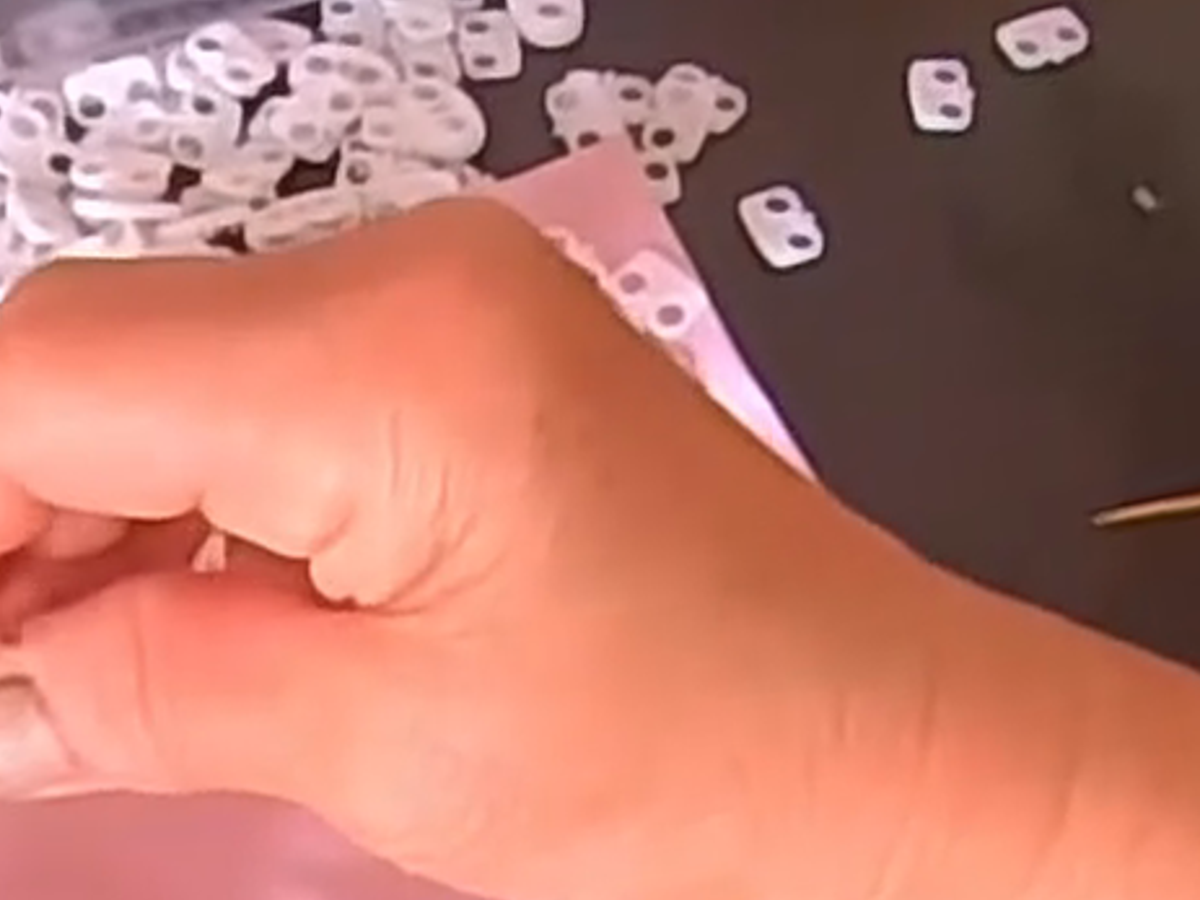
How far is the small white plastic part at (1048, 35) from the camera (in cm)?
43.0
